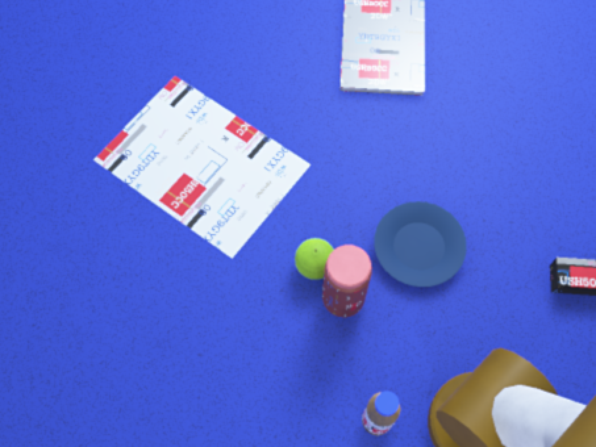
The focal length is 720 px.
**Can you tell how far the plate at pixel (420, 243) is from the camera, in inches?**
Around 45.5in

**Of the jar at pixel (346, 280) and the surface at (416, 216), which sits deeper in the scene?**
The surface at (416, 216)

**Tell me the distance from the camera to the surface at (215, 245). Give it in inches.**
Around 45.7in

